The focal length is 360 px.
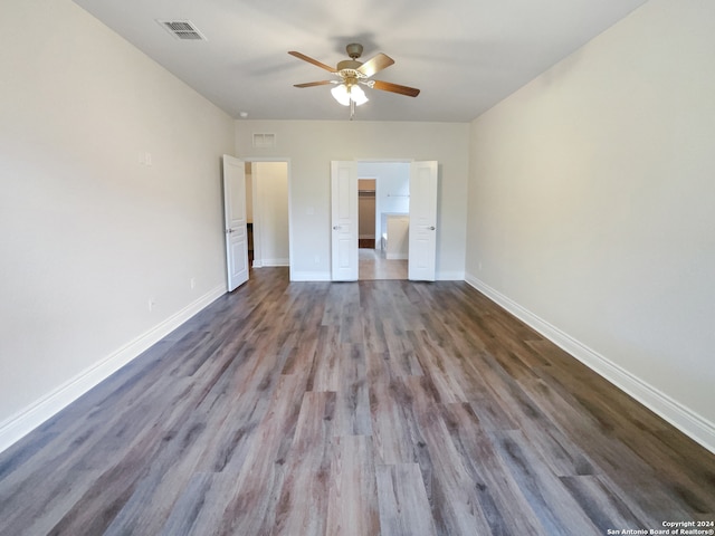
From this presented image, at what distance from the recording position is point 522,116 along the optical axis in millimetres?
4094

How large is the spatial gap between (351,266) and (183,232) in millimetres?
2836

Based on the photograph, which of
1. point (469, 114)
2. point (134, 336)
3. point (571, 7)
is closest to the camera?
point (571, 7)

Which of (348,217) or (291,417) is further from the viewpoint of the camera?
(348,217)

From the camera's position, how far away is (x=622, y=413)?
225 centimetres

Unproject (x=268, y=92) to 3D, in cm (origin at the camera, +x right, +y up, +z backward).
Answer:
(-107, 211, -428)

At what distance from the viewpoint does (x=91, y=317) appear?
2.57 metres

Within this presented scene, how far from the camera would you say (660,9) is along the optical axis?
2.24m

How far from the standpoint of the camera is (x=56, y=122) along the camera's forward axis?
7.39ft

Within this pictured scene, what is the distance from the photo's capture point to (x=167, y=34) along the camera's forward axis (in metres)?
2.86

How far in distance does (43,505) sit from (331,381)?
1633 mm

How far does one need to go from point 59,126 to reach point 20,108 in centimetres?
27

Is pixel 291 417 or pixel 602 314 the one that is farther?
pixel 602 314

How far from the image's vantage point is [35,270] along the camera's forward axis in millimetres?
2113

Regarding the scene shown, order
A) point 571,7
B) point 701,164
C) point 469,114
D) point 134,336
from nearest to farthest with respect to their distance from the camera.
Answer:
point 701,164 → point 571,7 → point 134,336 → point 469,114

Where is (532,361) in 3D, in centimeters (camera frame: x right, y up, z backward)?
(148, -79, -301)

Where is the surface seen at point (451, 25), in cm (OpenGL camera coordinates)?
(72, 186, -272)

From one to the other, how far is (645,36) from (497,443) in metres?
2.79

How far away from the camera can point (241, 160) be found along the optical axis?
19.0 ft

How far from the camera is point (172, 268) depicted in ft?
12.4

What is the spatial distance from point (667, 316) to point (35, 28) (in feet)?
13.8

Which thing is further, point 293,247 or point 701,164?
point 293,247

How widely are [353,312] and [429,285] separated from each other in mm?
1923
